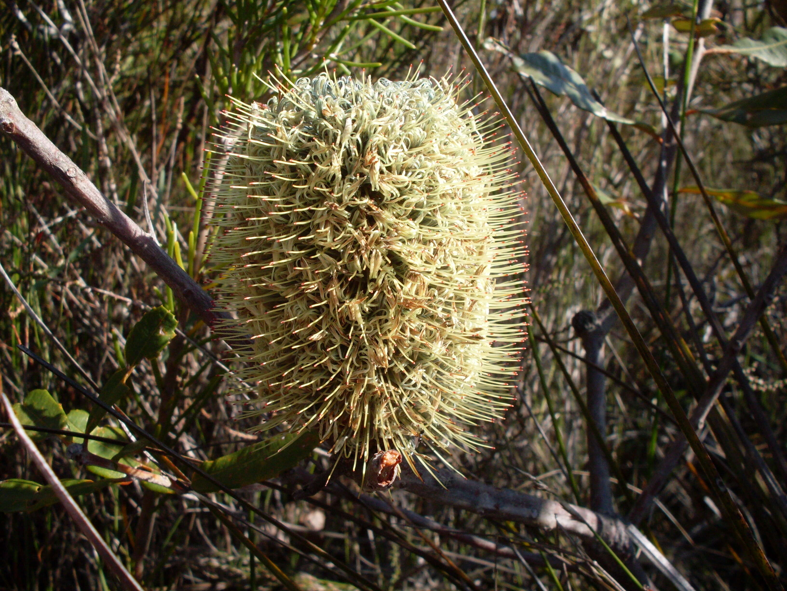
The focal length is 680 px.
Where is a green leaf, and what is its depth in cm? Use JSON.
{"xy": [560, 81], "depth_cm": 23.5}
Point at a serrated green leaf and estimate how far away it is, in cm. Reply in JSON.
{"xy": [257, 461], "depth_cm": 17.3}
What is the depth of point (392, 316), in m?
0.17
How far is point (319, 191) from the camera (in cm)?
17.1
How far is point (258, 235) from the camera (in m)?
0.18
